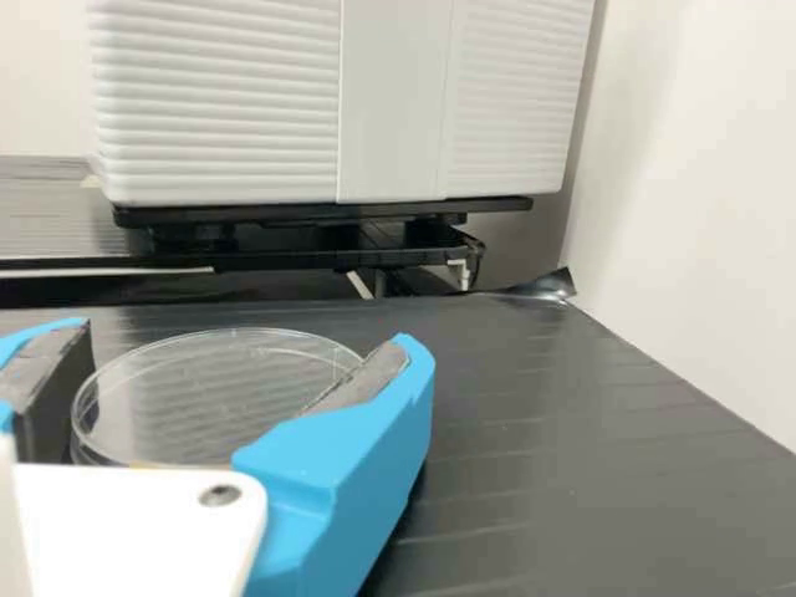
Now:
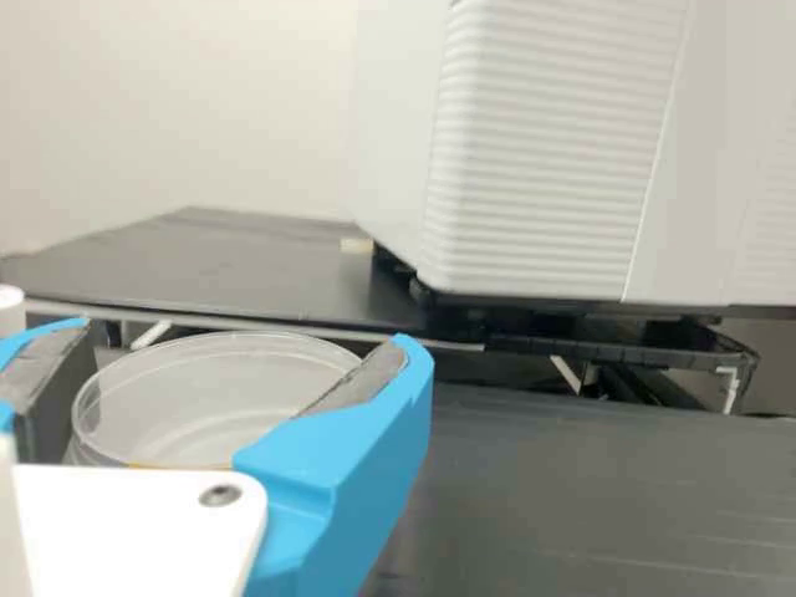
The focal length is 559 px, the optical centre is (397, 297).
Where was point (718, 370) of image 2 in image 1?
[448, 262]
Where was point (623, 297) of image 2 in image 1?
[338, 198]
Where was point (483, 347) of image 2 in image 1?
[212, 269]
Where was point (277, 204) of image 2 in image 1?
[27, 145]
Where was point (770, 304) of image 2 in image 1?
[484, 193]
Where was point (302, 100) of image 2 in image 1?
[38, 19]
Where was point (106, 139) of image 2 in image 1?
out of view
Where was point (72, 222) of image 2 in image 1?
out of view
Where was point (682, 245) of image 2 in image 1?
[387, 139]
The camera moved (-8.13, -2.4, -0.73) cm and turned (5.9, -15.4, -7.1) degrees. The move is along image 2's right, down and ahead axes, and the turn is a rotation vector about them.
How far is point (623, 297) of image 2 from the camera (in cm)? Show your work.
In image 1: (338, 198)
Lens distortion: small
With the camera's turn undone = (338, 198) rotated by (-5.9, 15.4, 7.1) degrees = (498, 259)
Parallax in x = 498 - 623 = -125 px
Pixels from centre = 498 - 397 = 101 px
Depth = (focal length * move right - pixels from centre * move ahead) / parallax = (559 * (-8.13) - 101 * (-0.73)) / (-125) = (-4544.67 - (-73.73)) / (-125) = -4470.94 / (-125) = 35.8 cm
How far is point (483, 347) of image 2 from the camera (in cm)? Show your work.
In image 1: (212, 269)
Lens distortion: small
With the camera's turn undone = (212, 269) rotated by (-5.9, 15.4, 7.1) degrees = (370, 314)
Parallax in x = 370 - 483 = -113 px
Pixels from centre = 370 - 397 = -27 px
Depth = (focal length * move right - pixels from centre * move ahead) / parallax = (559 * (-8.13) - (-27) * (-0.73)) / (-113) = (-4544.67 - 19.71) / (-113) = -4564.38 / (-113) = 40.4 cm
